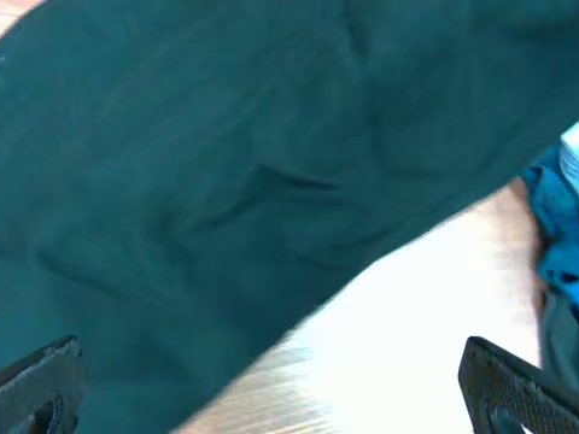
What's the distance from my viewpoint to the surface at <410, 347> (centimeters)? 39.6
What's the distance from my viewpoint to the surface at <411, 294> (centimeters)? 41.5
What's the distance from my viewpoint to the surface at <221, 288> (centimeters)? 30.3
What's the distance from my viewpoint to the surface at <27, 321> (centimeters)? 25.7
What's the distance from my viewpoint to the surface at <9, 74> (centimeters)? 29.5
